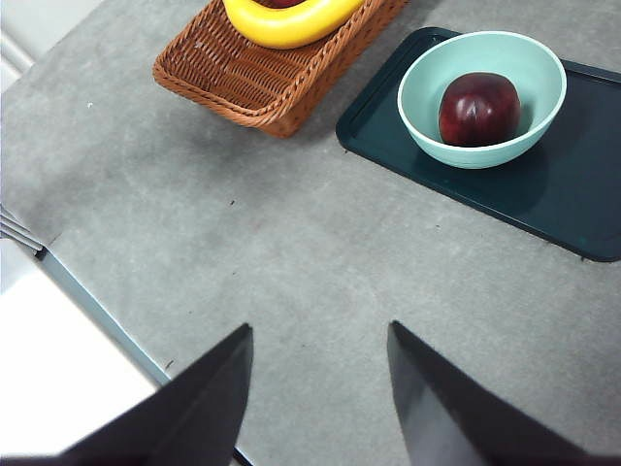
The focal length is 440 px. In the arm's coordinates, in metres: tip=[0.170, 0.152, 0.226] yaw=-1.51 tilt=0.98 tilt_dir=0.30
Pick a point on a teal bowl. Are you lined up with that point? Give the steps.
Teal bowl: pixel (419, 76)
Spot straight below the gripper: (421, 438)
Gap right in the picture ≈ 0.038 m
Gap up in the picture ≈ 0.270 m
Picture right, in the arm's axes = (cos(yaw), sin(yaw)) = (cos(-1.51), sin(-1.51)) = (0.061, -0.998)
Picture up, in the arm's axes = (-sin(yaw), cos(yaw)) = (0.998, 0.061)
Move = gap right * picture right + gap up * picture up = 0.038 * (0.061, -0.998) + 0.270 * (0.998, 0.061) = (0.272, -0.021) m
Goal = tip + move = (0.170, 0.152) + (0.272, -0.021) = (0.442, 0.131) m
Distance to move = sqrt(0.272^2 + (-0.021)^2) = 0.273 m
Lined up (within 0.02 m)? 0.273 >= 0.02, so no
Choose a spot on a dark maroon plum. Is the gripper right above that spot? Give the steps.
Dark maroon plum: pixel (480, 109)
Spot straight below the gripper: (421, 438)
Gap right in the picture ≈ 0.077 m
Gap up in the picture ≈ 0.213 m
Picture right, in the arm's axes = (cos(yaw), sin(yaw)) = (cos(-1.51), sin(-1.51)) = (0.061, -0.998)
Picture up, in the arm's axes = (-sin(yaw), cos(yaw)) = (0.998, 0.061)
Move = gap right * picture right + gap up * picture up = 0.077 * (0.061, -0.998) + 0.213 * (0.998, 0.061) = (0.217, -0.064) m
Goal = tip + move = (0.170, 0.152) + (0.217, -0.064) = (0.387, 0.088) m
Distance to move = sqrt(0.217^2 + (-0.064)^2) = 0.226 m
Lined up (within 0.02 m)? 0.226 >= 0.02, so no
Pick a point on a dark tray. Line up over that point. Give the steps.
Dark tray: pixel (571, 183)
Spot straight below the gripper: (421, 438)
Gap right in the picture ≈ 0.135 m
Gap up in the picture ≈ 0.171 m
Picture right, in the arm's axes = (cos(yaw), sin(yaw)) = (cos(-1.51), sin(-1.51)) = (0.061, -0.998)
Picture up, in the arm's axes = (-sin(yaw), cos(yaw)) = (0.998, 0.061)
Move = gap right * picture right + gap up * picture up = 0.135 * (0.061, -0.998) + 0.171 * (0.998, 0.061) = (0.179, -0.124) m
Goal = tip + move = (0.170, 0.152) + (0.179, -0.124) = (0.349, 0.028) m
Distance to move = sqrt(0.179^2 + (-0.124)^2) = 0.218 m
Already lined up (within 0.02 m)? 0.218 >= 0.02, so no
